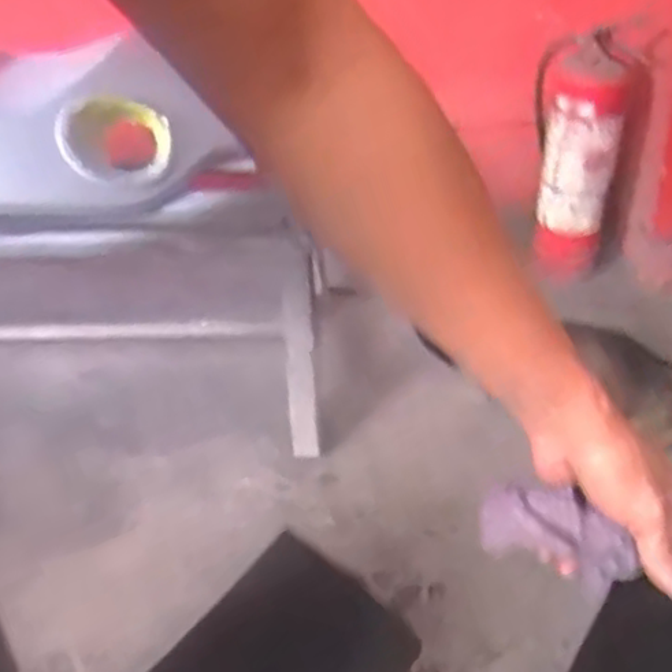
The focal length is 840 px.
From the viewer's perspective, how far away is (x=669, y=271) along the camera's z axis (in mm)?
1597

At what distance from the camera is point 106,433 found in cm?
142.9

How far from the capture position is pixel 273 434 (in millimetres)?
1404

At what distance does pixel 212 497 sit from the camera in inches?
51.10

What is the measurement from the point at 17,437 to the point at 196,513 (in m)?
0.341

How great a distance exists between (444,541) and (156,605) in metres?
0.413

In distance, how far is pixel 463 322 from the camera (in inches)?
17.73

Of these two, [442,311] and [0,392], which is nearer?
[442,311]

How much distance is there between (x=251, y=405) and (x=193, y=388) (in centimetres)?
11.0

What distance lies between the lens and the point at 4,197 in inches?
46.73

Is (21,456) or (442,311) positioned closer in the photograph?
(442,311)

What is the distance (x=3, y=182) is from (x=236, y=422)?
0.493 m

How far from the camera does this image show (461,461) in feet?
4.272

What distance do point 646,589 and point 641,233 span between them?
1260 millimetres

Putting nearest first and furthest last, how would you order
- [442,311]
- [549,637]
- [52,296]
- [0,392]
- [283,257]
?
[442,311] < [549,637] < [283,257] < [0,392] < [52,296]

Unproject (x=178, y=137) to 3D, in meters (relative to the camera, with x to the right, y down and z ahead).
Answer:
(-0.224, -0.281, 1.283)

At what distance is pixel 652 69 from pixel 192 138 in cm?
85.9

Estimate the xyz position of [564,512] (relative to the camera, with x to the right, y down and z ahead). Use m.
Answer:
(0.147, 0.113, 0.523)

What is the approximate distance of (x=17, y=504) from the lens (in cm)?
129.4

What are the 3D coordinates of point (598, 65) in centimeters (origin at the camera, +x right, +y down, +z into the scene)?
(45.6, -46.5, 148.9)

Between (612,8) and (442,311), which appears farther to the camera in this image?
(612,8)

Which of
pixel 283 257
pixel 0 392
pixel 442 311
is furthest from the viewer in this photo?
pixel 0 392

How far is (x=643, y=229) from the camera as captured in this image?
1643 millimetres
